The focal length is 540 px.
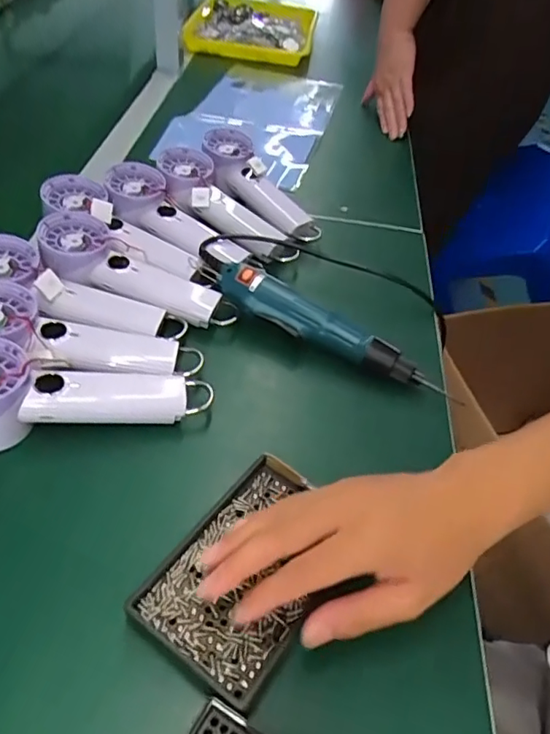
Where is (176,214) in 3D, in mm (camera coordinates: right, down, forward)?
(-104, -161, 573)

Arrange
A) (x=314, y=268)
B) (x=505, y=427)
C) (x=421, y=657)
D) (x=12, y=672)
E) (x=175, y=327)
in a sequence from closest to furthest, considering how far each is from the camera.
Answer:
(x=421, y=657) → (x=12, y=672) → (x=175, y=327) → (x=314, y=268) → (x=505, y=427)

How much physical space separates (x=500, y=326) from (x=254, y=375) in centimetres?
76.9

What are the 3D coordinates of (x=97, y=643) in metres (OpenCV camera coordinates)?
(-0.129, 0.200, 0.394)

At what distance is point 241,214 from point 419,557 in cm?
42.3

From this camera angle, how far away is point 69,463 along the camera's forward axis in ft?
1.365

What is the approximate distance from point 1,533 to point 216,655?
0.627 feet

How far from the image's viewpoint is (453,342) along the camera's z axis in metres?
1.137

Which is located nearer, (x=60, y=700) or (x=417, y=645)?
(x=417, y=645)

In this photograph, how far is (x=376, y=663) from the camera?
326 mm

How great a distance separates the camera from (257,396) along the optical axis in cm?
46.2

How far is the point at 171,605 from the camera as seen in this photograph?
1.077 feet

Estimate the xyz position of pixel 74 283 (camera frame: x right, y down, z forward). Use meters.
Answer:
(-0.179, -0.074, 0.484)

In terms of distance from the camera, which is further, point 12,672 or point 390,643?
point 12,672

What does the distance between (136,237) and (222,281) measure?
0.339 feet

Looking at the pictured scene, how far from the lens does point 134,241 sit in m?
0.537

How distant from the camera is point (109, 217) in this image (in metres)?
0.539

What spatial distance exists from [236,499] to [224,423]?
0.085 m

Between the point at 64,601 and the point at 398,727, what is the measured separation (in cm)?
24.3

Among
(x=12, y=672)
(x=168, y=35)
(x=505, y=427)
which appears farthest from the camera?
(x=505, y=427)

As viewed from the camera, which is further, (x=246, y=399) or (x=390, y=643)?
(x=246, y=399)

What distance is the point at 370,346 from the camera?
0.476m

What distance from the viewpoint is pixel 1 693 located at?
0.364 meters
